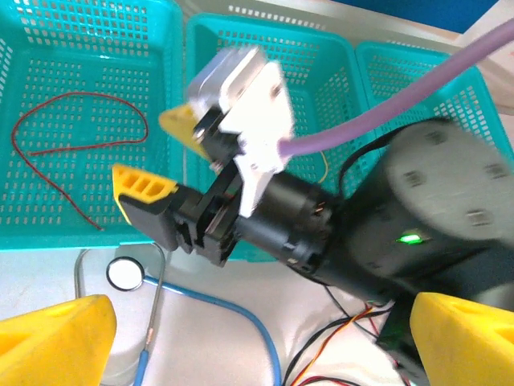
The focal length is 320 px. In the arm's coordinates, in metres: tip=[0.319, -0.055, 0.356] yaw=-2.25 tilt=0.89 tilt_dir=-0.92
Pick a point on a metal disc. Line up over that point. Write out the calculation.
Metal disc: at (125, 274)
Going straight down, the gripper lands at: (187, 326)
Offset right in the image ≈ -0.079 m
Offset up in the image ≈ 0.058 m
Image right, in the arm's axes = (cos(yaw), sin(yaw)) = (cos(-2.25), sin(-2.25)) = (-0.628, -0.778)
Image up, in the arm's axes = (-sin(yaw), cos(yaw)) = (0.778, -0.628)
Move = offset right × image right + offset up × image up = -0.079 × (-0.628, -0.778) + 0.058 × (0.778, -0.628) = (0.095, 0.025) m
Target = tip + move = (0.319, -0.055) + (0.095, 0.025) = (0.414, -0.030) m
Distance to move = √(0.095² + 0.025²) = 0.098 m
Lined up before the move (within 0.02 m)? 0.098 ≥ 0.02, so no
